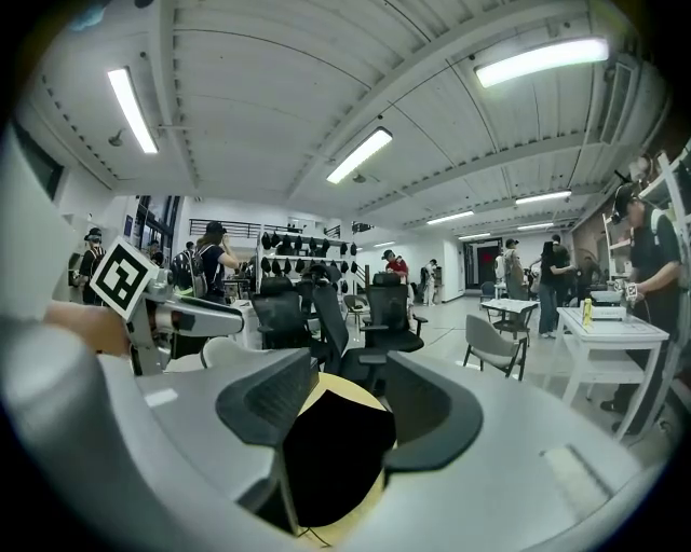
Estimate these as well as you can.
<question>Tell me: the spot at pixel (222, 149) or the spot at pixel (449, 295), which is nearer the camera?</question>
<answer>The spot at pixel (222, 149).</answer>
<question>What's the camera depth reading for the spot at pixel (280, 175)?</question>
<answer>Approx. 2.54 m.</answer>
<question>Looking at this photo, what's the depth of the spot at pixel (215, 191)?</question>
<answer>Approx. 2.54 m.</answer>
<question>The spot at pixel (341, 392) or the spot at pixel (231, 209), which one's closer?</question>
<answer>The spot at pixel (341, 392).</answer>
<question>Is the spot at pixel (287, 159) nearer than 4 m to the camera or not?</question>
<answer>Yep.</answer>
